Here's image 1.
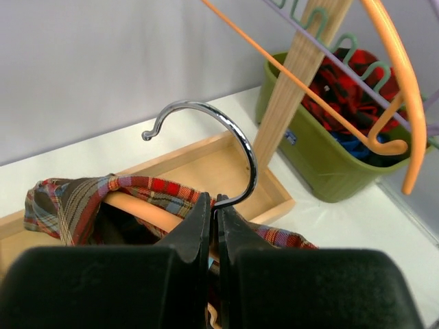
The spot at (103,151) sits 64.3 cm from the camera.
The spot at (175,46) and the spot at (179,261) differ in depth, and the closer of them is the spot at (179,261).
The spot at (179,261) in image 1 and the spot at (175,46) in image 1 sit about 62.0 cm from each other.
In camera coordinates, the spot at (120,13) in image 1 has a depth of 47.6 cm.
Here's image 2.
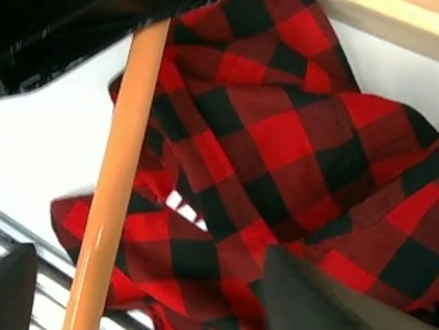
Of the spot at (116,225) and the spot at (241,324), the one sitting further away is the spot at (241,324).
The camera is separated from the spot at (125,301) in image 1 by 3.0 cm.
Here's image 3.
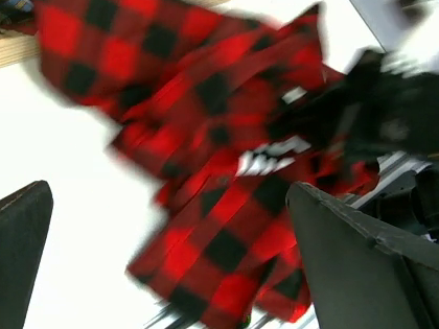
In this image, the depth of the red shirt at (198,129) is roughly 41.3 cm.
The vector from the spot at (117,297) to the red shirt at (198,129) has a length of 18.7 cm.
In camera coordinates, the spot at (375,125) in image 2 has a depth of 44.2 cm.
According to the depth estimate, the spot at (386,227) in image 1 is 61.1 cm from the camera.
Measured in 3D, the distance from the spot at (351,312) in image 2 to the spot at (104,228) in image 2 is 9.6 cm.
